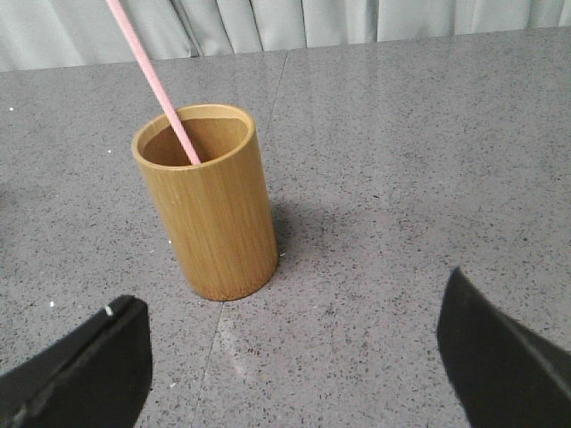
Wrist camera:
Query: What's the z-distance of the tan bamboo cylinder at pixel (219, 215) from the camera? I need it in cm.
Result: It's about 28.8 centimeters away.
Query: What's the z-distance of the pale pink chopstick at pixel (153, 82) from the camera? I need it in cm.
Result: It's about 30.3 centimeters away.
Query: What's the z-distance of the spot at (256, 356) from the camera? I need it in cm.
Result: It's about 30.7 centimeters away.
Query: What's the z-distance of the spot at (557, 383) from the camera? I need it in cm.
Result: It's about 7.0 centimeters away.
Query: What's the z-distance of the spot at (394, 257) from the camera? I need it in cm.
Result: It's about 35.8 centimeters away.
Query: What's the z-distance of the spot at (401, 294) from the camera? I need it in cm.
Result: It's about 33.1 centimeters away.
